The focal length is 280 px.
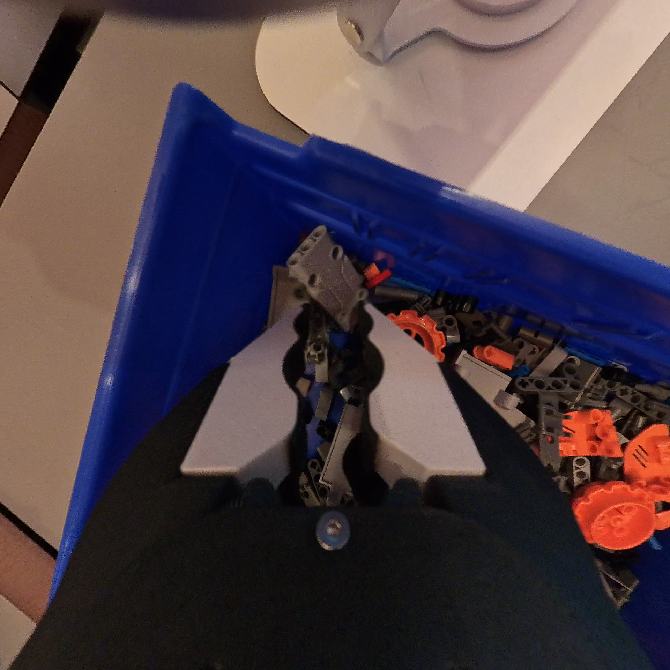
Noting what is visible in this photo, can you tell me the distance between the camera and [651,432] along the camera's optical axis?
0.153m

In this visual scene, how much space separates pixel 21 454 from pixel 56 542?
8.1cm

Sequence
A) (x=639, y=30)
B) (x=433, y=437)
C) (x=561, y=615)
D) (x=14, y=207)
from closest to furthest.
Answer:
(x=561, y=615), (x=433, y=437), (x=639, y=30), (x=14, y=207)

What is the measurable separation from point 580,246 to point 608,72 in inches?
5.89

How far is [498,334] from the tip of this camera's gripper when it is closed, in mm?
87

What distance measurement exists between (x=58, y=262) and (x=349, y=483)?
0.241m

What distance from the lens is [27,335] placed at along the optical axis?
20.2 centimetres

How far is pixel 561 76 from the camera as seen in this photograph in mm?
137

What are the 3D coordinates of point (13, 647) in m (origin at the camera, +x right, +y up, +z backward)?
(-0.246, -0.239, -0.214)

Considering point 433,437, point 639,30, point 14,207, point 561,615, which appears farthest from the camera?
point 14,207

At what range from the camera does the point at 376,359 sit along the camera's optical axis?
98 millimetres

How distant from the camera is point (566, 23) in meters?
0.133

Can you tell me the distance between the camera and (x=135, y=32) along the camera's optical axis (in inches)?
6.25

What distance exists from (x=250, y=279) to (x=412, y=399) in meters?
0.090

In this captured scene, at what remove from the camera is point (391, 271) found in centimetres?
15.3

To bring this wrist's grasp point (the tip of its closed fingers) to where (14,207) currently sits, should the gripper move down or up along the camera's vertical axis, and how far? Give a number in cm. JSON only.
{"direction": "up", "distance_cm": 6.9}

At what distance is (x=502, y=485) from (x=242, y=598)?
0.053 metres

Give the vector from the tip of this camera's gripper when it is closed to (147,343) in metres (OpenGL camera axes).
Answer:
(-0.059, -0.018, 0.064)

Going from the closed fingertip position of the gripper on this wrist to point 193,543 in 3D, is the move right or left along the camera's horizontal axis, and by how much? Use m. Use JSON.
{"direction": "left", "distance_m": 0.024}

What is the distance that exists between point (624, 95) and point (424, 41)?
102 mm

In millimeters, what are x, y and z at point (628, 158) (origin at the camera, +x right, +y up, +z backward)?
(150, 90, -143)

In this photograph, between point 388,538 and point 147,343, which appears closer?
point 388,538

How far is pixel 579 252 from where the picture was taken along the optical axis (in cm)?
6.3

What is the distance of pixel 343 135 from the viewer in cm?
15.3

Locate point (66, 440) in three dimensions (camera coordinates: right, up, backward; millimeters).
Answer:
(-206, -80, -215)

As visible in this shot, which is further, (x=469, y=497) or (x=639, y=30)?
(x=639, y=30)

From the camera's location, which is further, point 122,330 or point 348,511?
point 122,330
